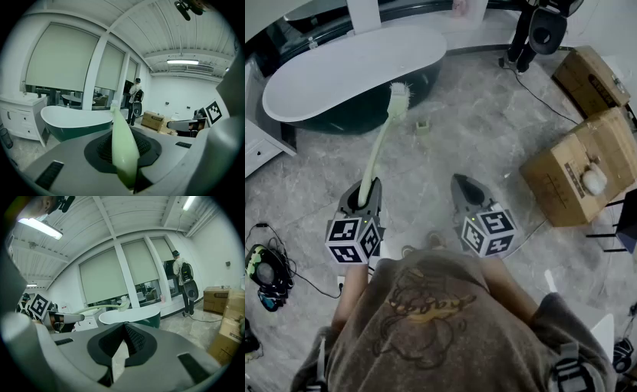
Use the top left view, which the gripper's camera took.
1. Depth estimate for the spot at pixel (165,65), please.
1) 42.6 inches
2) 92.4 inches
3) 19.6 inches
2)
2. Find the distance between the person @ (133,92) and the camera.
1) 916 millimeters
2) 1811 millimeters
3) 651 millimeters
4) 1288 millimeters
2)
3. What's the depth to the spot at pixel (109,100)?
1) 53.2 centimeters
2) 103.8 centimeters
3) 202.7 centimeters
3)
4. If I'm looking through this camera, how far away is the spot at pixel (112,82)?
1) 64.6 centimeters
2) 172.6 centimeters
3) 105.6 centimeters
2)
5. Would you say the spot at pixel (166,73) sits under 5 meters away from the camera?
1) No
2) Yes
2)
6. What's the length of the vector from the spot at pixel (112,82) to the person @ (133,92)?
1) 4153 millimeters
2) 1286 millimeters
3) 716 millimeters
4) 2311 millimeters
3)
